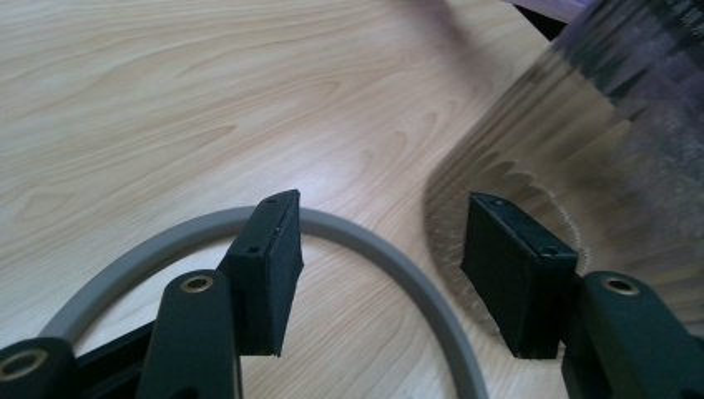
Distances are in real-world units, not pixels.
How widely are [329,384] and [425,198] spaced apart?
0.136 m

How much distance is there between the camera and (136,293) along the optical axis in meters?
0.159

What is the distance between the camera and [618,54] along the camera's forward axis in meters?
0.150

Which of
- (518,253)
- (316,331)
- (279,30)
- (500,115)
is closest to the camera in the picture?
(518,253)

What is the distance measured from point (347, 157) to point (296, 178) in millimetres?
44

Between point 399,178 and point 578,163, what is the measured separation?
11.8cm

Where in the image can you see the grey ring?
[372, 246]

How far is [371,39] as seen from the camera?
332 mm

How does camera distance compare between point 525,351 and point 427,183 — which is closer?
point 525,351

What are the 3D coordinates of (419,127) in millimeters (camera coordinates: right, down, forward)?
(56, -60, 299)

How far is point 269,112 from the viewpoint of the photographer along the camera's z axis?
9.47 inches

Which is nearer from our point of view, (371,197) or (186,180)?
(186,180)

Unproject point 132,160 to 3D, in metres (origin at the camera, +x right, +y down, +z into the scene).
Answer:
(-0.115, -0.021, 0.187)

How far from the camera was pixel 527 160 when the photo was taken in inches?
7.32

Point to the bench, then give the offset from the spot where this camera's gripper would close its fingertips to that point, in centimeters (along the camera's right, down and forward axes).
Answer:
(166, 108), offset (-11.8, -6.1, 9.6)

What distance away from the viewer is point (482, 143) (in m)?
0.211

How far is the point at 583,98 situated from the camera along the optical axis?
16.2 cm

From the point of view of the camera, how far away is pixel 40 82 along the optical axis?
0.187m

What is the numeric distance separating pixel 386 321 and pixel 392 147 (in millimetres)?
130
